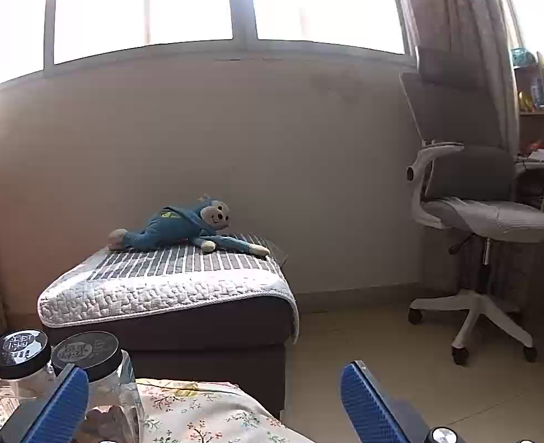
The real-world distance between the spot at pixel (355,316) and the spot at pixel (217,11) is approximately 1.32 metres.
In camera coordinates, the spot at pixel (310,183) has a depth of 1.29 metres.
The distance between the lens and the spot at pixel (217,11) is 1.14 metres.
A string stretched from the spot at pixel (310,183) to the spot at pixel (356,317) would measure 0.55 metres.
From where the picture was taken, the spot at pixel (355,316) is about 1.32 metres away.
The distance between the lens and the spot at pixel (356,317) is 1.30 metres.
